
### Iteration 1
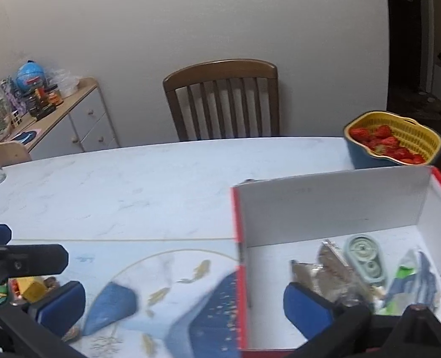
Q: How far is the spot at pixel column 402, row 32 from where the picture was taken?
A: 237.7cm
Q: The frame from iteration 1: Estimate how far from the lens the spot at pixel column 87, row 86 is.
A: 127.7cm
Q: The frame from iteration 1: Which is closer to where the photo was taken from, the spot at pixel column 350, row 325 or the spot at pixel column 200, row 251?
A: the spot at pixel column 350, row 325

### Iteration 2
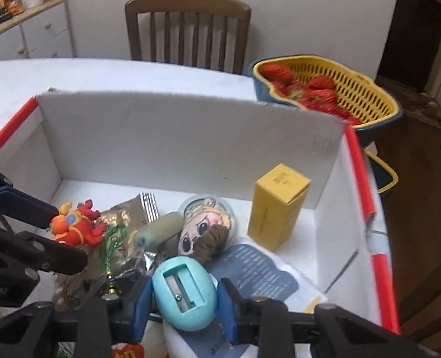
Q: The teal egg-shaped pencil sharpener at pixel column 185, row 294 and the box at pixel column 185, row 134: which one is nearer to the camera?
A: the teal egg-shaped pencil sharpener
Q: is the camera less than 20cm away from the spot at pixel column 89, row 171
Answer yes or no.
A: no
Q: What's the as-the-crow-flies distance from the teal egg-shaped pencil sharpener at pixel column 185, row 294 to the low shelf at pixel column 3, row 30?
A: 111.2cm
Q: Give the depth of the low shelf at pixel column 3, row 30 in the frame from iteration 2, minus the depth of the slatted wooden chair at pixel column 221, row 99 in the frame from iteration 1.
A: -53.0cm
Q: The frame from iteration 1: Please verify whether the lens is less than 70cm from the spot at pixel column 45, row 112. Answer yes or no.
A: no
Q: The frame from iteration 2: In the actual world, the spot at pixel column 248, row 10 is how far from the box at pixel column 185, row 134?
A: 87.9cm
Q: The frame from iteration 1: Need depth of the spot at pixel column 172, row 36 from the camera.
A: 119.4cm
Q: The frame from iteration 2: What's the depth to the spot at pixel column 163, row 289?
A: 13.0cm
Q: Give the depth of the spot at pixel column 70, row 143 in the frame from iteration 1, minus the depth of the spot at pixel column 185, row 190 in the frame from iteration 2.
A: 75.7cm
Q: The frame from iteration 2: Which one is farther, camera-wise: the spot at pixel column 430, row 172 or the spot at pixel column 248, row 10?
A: the spot at pixel column 430, row 172
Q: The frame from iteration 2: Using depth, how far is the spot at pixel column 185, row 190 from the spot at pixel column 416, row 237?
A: 138.5cm
